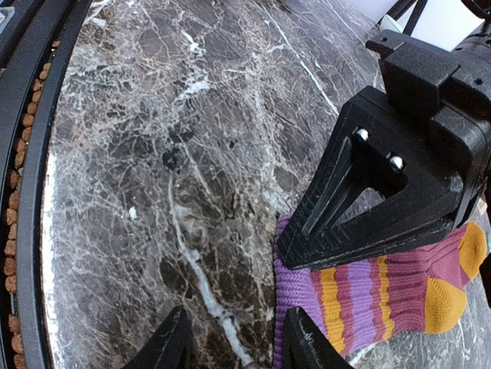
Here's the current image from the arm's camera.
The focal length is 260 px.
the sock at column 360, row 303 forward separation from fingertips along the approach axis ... 2.6cm
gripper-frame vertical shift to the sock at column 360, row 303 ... 3.0cm down
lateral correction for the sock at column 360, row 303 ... Right
